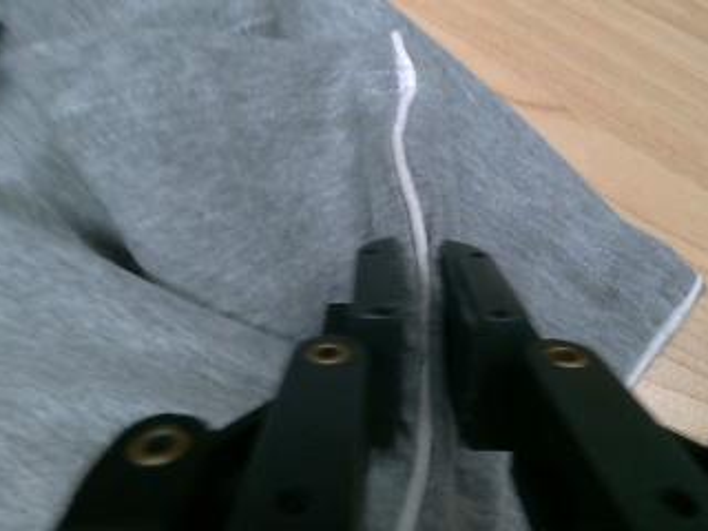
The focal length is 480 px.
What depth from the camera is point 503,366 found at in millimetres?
76

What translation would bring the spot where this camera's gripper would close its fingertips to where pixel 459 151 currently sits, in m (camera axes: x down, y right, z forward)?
(-0.035, 0.011, 0.007)

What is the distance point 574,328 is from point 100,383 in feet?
0.310

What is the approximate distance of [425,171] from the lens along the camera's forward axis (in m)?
0.111

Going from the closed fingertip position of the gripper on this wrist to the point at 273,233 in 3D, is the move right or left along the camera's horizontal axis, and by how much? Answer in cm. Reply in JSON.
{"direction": "left", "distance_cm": 3.2}

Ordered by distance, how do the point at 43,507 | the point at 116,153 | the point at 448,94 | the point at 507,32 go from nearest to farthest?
the point at 43,507 < the point at 116,153 < the point at 448,94 < the point at 507,32

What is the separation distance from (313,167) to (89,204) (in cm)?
4.8

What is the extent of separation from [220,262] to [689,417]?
0.386 ft

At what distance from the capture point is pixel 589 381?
63 mm

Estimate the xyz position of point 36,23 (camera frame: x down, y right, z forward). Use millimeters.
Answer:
(-57, -75, 117)

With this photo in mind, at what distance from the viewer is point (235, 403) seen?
0.091m

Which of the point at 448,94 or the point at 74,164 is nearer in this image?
the point at 74,164

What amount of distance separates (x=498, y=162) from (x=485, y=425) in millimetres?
68

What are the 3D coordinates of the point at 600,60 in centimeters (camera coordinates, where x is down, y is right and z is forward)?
(-6.5, 7.9, 14.8)

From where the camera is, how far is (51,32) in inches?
4.59

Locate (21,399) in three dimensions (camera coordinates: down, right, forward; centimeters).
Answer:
(2.4, -6.0, 8.9)

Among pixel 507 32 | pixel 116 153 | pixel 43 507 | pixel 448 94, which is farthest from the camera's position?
pixel 507 32

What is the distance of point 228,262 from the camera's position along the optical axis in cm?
10.1

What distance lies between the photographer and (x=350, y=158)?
0.372 ft

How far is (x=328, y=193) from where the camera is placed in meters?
0.110

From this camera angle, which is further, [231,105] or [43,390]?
[231,105]

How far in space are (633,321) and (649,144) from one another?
6.7 centimetres

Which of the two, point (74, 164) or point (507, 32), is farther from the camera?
point (507, 32)

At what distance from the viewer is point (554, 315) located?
0.101 meters

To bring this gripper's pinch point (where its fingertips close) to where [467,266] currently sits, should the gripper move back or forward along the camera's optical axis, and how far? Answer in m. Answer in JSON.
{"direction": "back", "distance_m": 0.021}

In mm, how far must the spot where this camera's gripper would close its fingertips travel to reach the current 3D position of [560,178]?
48
